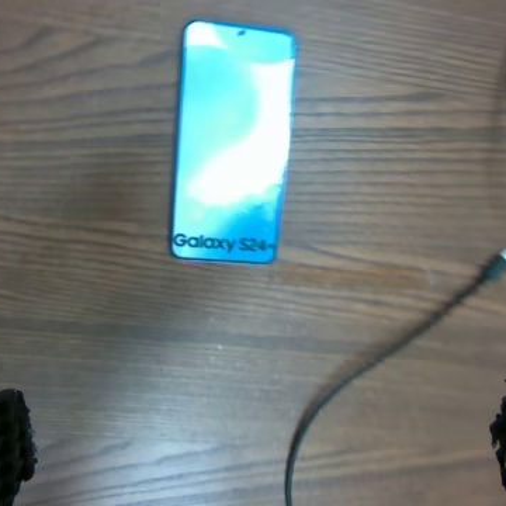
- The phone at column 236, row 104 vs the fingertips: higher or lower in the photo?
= higher
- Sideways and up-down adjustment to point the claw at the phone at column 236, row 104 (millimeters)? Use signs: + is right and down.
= [-10, -27]
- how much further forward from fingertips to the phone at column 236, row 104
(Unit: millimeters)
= 246
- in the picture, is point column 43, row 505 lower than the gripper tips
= yes
